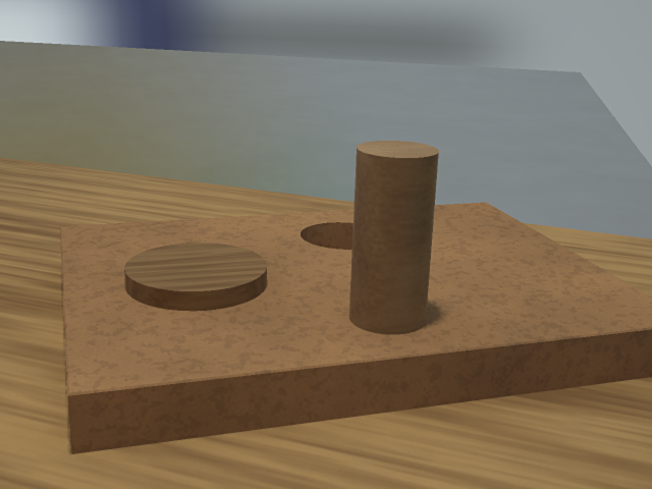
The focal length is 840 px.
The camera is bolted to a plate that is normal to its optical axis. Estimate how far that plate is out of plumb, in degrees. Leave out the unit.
19

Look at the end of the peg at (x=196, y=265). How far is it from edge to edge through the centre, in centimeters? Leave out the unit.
5

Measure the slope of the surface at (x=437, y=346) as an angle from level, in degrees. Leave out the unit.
1

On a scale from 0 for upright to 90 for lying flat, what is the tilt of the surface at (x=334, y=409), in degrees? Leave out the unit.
0

